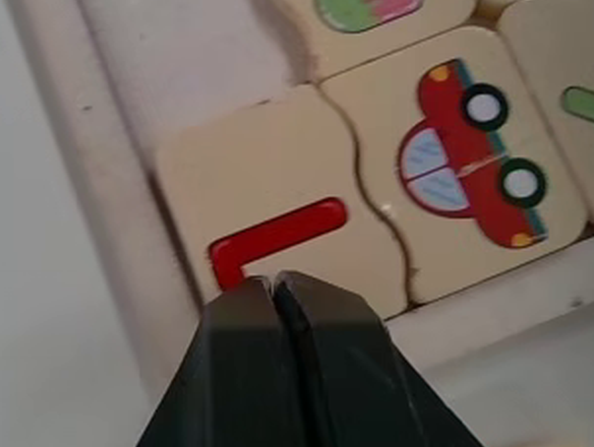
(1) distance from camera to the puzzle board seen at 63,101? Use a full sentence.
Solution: The camera is separated from the puzzle board seen at 63,101 by 11.6 centimeters.
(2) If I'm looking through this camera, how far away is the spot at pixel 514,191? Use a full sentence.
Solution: From the lens, the spot at pixel 514,191 is about 11.6 centimeters away.
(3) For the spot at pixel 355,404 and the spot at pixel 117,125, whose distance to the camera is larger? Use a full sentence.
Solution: Between the spot at pixel 355,404 and the spot at pixel 117,125, the object deeper in the scene is the spot at pixel 117,125.
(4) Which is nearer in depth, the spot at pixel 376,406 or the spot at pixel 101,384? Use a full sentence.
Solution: Weighing the spot at pixel 376,406 against the spot at pixel 101,384 for camera distance, the nearer is the spot at pixel 376,406.
